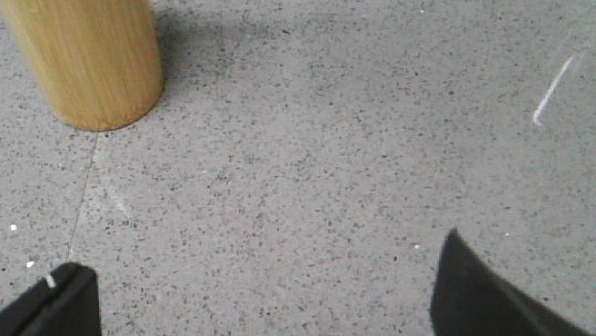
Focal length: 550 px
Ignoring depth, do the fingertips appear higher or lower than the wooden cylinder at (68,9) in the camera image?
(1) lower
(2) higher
1
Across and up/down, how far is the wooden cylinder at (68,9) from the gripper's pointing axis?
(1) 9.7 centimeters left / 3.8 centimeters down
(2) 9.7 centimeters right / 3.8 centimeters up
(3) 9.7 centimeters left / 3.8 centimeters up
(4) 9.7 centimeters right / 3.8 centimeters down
3
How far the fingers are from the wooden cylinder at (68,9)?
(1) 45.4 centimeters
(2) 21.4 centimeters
2
